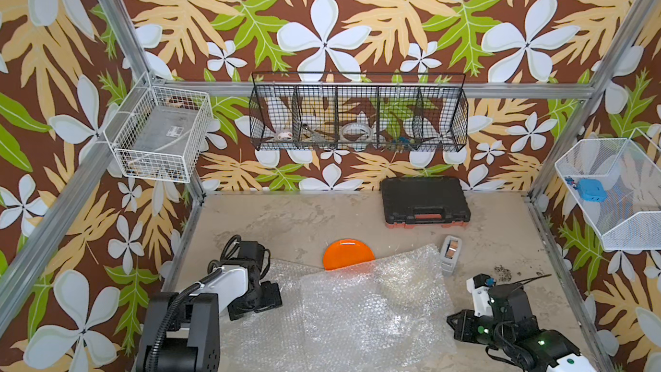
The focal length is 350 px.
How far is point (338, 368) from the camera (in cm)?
83.1
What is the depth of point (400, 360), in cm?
83.1
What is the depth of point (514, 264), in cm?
104.7
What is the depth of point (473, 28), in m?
0.844
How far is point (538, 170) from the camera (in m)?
1.194
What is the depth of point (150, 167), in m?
0.802
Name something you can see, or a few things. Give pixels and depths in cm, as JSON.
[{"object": "blue small object", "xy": [593, 189], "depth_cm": 87.4}, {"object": "black tool case", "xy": [411, 202], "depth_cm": 120.8}, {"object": "black wire basket", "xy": [296, 112], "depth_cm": 98.3}]
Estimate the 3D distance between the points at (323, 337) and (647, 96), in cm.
93.7
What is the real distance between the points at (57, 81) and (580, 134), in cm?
128.5
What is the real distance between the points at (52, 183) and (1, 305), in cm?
24.0
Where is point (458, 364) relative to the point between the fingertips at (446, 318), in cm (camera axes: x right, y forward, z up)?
3.8, 2.9, -11.8
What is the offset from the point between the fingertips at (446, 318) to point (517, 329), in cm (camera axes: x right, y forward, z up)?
6.9, -20.8, 3.5
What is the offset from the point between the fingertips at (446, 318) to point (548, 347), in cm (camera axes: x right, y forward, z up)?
9.7, -25.5, 1.9
